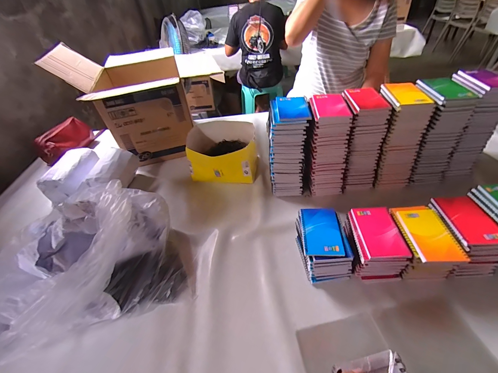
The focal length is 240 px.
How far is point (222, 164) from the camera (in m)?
0.766
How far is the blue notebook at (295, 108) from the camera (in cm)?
64.9
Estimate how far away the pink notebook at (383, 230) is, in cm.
53.1
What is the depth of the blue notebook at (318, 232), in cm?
55.3
